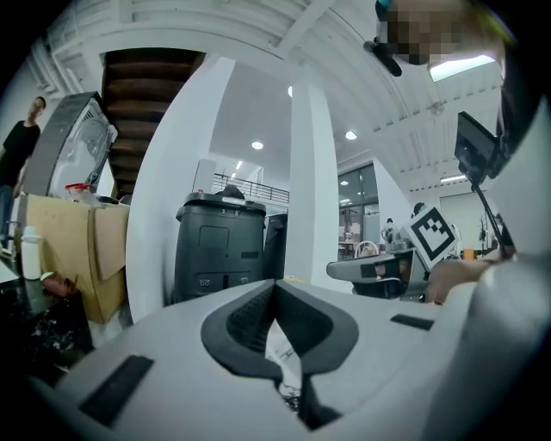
Prompt: How far is the surface at <220, 137> from me, looking through this camera?
A. 24.2 ft B. 37.8 ft C. 15.5 ft
Response: C

Prompt: How far is it from the surface at <301, 239> over to the surface at <249, 98>?
A. 7.6 ft B. 16.0 ft
Response: B

Prompt: What's the depth of the surface at <395, 204> in this frame?
A. 26.5 ft B. 13.1 ft
Response: B

Prompt: How far back from the lens is the surface at <301, 239>?
A. 2.2 ft B. 1.6 ft C. 4.4 ft D. 3.1 ft
Response: A

